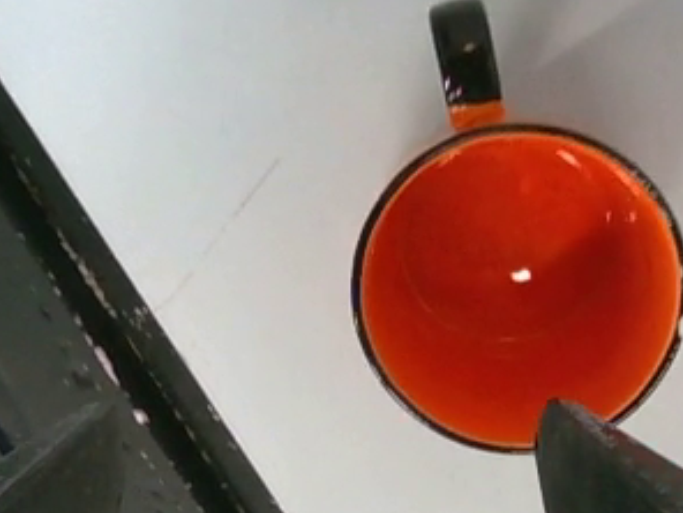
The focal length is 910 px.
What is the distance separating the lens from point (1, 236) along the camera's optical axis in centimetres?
33.9

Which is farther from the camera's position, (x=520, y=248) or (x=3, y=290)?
(x=3, y=290)

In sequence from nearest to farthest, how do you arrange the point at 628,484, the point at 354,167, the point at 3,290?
the point at 628,484 → the point at 354,167 → the point at 3,290

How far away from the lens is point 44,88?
0.33m

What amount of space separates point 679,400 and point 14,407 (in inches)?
9.94

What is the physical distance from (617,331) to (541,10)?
0.11m

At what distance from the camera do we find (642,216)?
0.25 metres

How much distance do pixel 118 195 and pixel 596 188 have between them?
0.17 m

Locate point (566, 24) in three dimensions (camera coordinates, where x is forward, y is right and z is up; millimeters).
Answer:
(301, 74, 75)

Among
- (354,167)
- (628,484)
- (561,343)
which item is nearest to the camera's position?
(628,484)

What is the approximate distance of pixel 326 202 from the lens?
32.3cm

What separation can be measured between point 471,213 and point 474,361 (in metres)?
0.05

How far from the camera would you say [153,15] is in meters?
0.32

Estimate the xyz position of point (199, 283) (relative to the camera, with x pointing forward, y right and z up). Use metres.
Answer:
(0.335, -0.053, -0.010)

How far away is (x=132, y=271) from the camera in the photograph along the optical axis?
33.8 cm

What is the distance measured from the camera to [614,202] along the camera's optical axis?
0.29 metres

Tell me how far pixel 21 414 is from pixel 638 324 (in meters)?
0.24

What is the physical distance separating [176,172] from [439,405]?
0.13 metres

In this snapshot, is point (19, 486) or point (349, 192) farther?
point (349, 192)

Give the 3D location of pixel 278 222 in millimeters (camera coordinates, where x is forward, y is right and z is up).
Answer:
(327, -23, 12)

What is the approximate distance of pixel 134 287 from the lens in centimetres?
34.7

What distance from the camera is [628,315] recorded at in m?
0.27

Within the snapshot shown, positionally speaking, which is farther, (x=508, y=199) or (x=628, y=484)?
(x=508, y=199)
